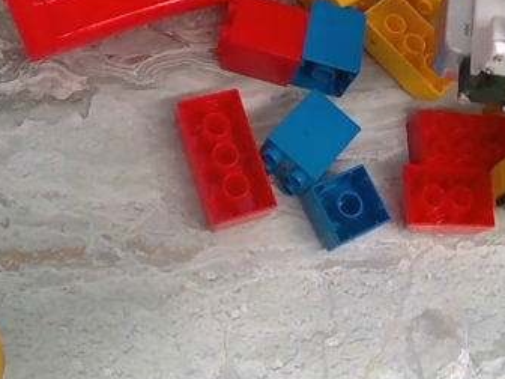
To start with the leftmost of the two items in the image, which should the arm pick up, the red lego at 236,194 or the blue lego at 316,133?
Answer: the red lego
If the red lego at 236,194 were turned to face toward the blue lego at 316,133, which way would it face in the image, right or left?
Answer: right
